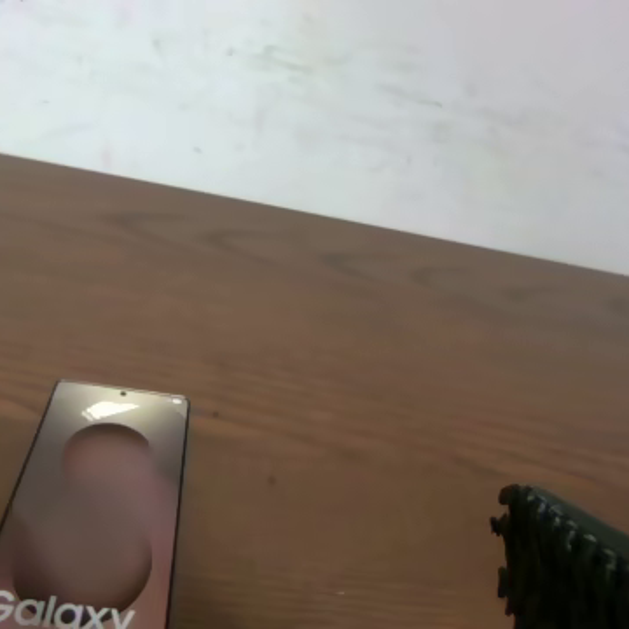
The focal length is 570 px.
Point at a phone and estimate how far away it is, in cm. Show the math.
Position in the image: (79, 568)
Opposite edges: (9, 504), (176, 520)
Apparent size = √((176 - 9)² + (520 - 504)²) = 168 px
True size ≈ 7.6 cm
Distance = focal length × true size / apparent size = 570 × 7.6 / 168 = 25.8 cm
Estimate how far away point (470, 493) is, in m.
0.331
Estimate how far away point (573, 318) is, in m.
0.562
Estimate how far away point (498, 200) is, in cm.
63.4
